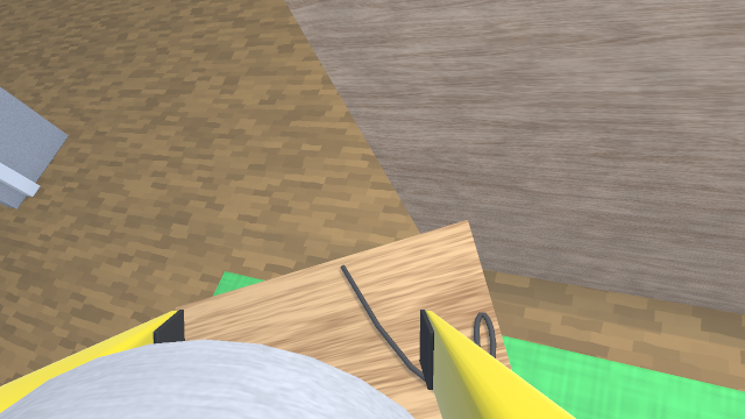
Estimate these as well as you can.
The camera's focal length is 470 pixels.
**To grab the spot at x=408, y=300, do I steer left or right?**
Right.

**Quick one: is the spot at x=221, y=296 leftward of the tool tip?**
Yes.

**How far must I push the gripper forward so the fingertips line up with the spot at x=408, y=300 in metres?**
Roughly 0.294 meters.

